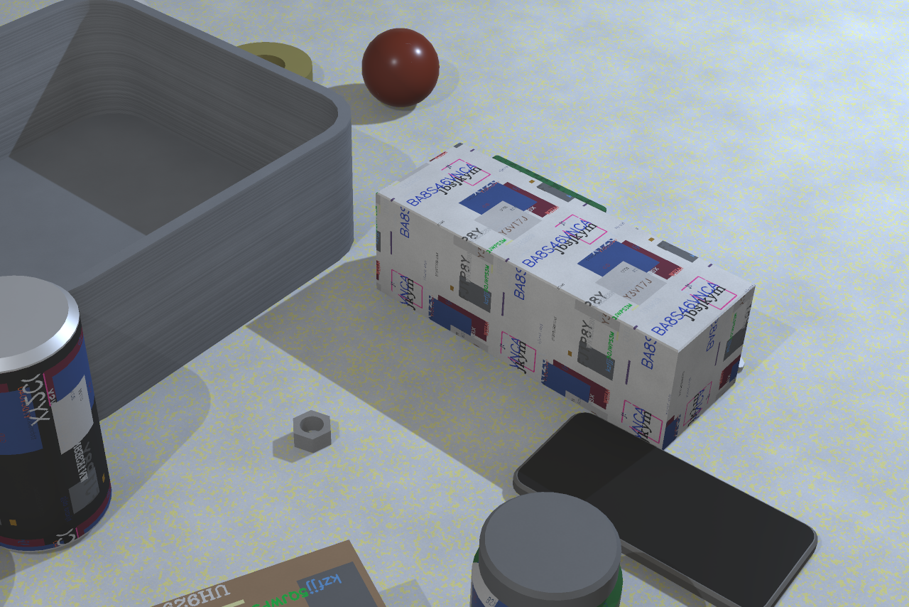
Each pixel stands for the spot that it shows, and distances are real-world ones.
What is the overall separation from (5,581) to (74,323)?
0.13 m

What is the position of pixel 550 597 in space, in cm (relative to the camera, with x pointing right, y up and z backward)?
(3.6, -11.1, -52.3)

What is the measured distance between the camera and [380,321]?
803 millimetres

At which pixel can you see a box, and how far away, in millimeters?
(562,291), 717 millimeters

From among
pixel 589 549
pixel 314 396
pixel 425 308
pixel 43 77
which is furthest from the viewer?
pixel 43 77

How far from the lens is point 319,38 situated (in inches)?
42.03

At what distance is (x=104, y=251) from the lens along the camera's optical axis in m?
0.84

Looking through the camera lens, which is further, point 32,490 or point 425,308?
point 425,308

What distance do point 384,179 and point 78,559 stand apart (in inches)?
14.03

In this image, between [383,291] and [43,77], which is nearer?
[383,291]

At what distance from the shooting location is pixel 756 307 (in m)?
0.82

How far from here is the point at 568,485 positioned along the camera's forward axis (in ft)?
2.28

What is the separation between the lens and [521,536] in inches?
21.43

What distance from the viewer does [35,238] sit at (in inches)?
33.52

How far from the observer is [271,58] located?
1.01m

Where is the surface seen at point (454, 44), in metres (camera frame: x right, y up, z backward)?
(0.000, 0.200, -1.066)

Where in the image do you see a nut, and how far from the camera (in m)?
[310,424], 0.728 m

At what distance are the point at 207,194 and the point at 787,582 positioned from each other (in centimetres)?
44.7

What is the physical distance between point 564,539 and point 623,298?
0.20 m
